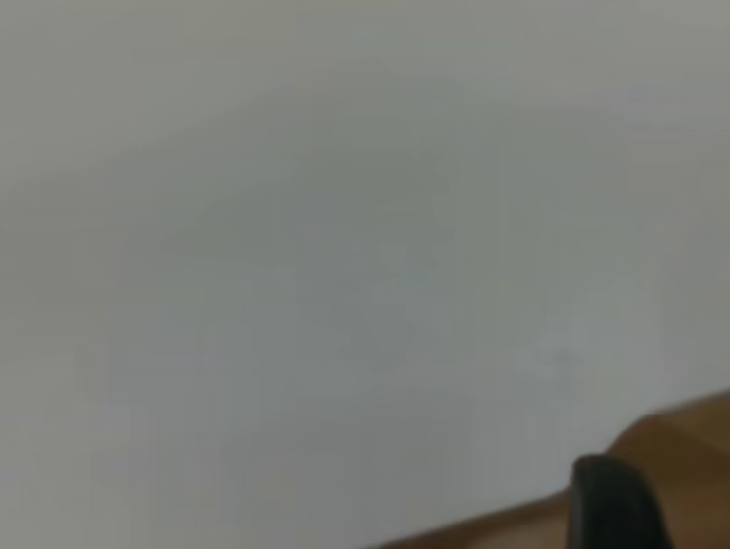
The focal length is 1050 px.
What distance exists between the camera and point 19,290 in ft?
1.75

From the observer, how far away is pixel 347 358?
0.51 meters

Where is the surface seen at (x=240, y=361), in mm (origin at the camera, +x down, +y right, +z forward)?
(42, -60, 513)

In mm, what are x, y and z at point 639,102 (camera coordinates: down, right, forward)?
(-87, 138, 529)

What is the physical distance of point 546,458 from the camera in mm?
487

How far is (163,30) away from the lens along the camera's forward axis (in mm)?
563

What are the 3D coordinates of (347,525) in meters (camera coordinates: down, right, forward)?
(0.116, -0.008, 0.487)

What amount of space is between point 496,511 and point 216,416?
0.14 metres

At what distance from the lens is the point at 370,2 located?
55.7cm

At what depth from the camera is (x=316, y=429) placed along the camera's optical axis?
501 millimetres

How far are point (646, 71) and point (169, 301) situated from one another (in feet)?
0.87

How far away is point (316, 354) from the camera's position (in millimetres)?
511

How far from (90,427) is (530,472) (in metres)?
0.21

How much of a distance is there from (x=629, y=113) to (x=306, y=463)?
0.24 metres

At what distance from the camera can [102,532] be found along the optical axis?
1.631 feet

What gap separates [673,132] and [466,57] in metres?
0.11

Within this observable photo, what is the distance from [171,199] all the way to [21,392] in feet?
0.39

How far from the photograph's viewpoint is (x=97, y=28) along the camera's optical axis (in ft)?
1.86
